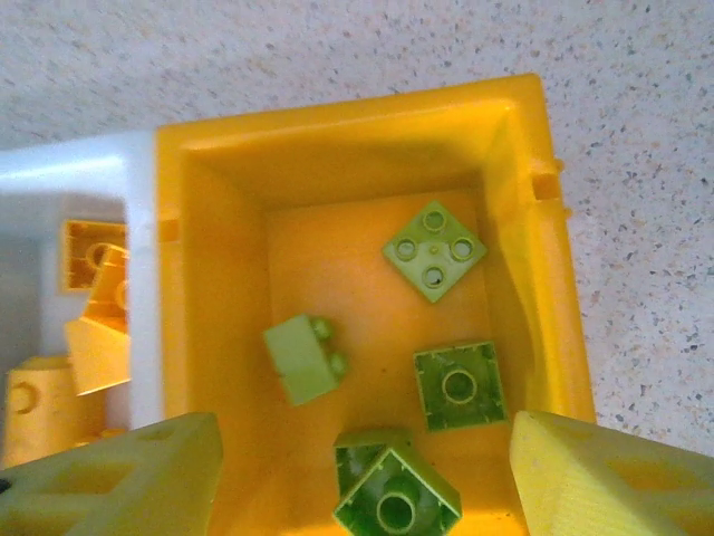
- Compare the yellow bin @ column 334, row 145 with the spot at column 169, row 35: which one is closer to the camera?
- the yellow bin @ column 334, row 145
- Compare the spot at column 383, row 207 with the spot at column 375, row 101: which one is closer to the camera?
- the spot at column 375, row 101
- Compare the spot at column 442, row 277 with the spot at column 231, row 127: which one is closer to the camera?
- the spot at column 231, row 127
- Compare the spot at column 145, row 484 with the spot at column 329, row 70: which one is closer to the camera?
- the spot at column 145, row 484
